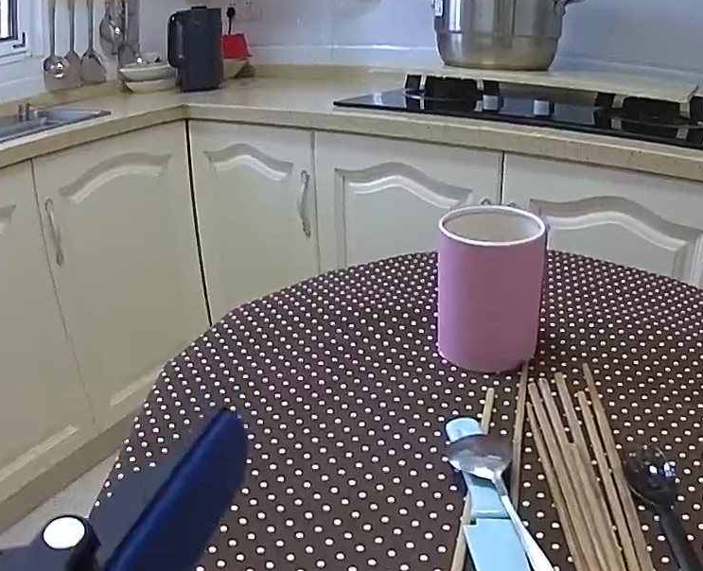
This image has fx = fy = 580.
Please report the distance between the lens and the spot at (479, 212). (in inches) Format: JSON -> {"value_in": 18.0}
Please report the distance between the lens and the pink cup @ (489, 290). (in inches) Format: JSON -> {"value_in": 16.2}
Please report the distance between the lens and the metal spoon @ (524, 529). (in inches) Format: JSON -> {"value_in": 11.0}
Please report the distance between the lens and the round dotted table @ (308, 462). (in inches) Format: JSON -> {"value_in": 14.2}
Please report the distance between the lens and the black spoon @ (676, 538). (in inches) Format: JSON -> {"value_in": 10.4}
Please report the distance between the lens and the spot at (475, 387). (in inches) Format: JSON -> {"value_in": 16.8}
